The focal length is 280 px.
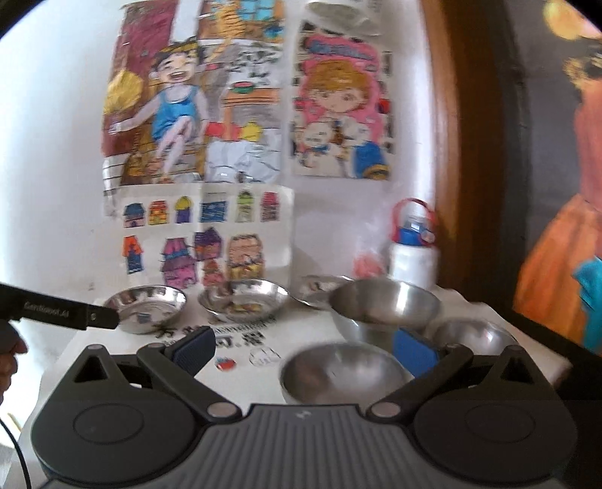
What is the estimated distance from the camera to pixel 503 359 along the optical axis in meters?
0.068

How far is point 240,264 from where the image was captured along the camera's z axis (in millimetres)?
578

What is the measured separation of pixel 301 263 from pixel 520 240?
0.595m

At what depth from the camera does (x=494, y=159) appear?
0.586m

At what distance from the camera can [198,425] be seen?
5.0 cm

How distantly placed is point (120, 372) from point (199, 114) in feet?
1.781

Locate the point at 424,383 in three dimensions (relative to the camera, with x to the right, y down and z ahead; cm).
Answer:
(3.2, 3.2, 6.4)

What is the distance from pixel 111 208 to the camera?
1.494 ft

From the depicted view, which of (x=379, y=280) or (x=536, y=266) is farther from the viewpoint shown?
(x=536, y=266)

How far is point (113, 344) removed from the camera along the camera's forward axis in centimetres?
34.7

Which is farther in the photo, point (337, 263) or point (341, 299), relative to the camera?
point (337, 263)

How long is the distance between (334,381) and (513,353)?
0.788 ft

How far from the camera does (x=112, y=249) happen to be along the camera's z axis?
47.8cm

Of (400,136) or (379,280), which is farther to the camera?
(400,136)

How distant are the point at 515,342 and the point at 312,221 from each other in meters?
0.466

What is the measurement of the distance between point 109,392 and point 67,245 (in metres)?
0.603

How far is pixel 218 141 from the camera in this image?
1.637 feet

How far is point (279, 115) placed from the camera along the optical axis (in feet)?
1.720

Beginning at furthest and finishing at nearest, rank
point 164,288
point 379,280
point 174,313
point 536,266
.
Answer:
point 536,266, point 164,288, point 379,280, point 174,313

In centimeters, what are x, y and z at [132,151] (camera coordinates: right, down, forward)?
(-34.0, -21.7, 44.0)

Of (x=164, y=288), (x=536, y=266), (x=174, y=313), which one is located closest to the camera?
(x=174, y=313)

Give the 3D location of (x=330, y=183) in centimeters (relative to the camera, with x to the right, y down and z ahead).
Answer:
(5.7, -17.3, 60.3)

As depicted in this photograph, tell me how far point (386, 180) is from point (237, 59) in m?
0.451
